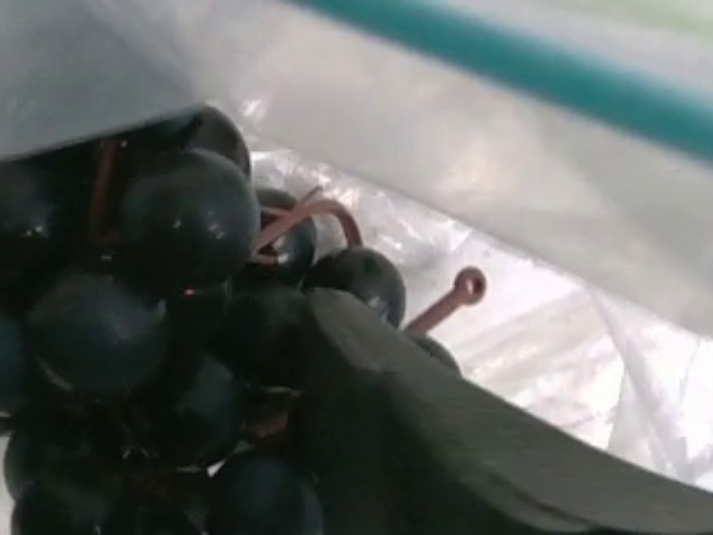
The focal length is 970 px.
At what distance from the camera does the surface at (18, 105) appear? Give it in mm.
152

Need depth of the surface at (36, 177) from the camera. Give it in mm.
131

Order the surface at (172, 16) and the surface at (215, 255) by distance to the camera: which is closest?
surface at (215, 255)

Range to the surface at (647, 366)? Give it in mm.
247

How far is the surface at (638, 357) from me, looking through this camera? Give it in mm.
244

The surface at (593, 54) closer than 90 millimetres to the lens? Write 1 for yes and 0 for no.
0

